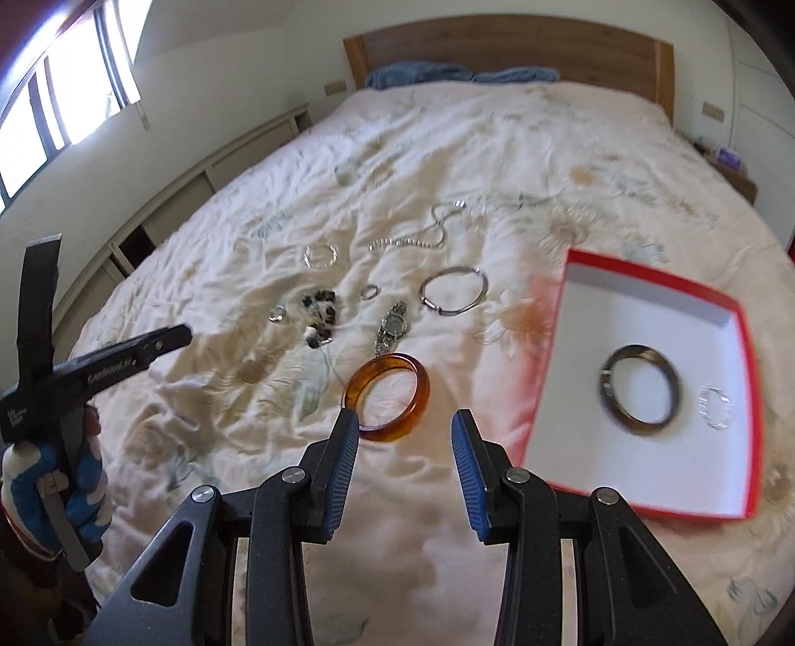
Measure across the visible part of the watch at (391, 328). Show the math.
True span ≈ 5.4 cm
Endpoints: (374, 352), (407, 308)
Span in the image = √((407 − 374)² + (352 − 308)²) = 55 px
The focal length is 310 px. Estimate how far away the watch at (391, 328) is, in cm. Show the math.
Distance = focal length × true span ÷ span in the image = 310 × 5.4 ÷ 55 = 30.4 cm
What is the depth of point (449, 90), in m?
0.971
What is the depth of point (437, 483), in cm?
19.1
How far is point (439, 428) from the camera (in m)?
0.218
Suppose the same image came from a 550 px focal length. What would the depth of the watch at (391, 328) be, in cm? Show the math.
Distance = focal length × true span ÷ span in the image = 550 × 5.4 ÷ 55 = 54.0 cm
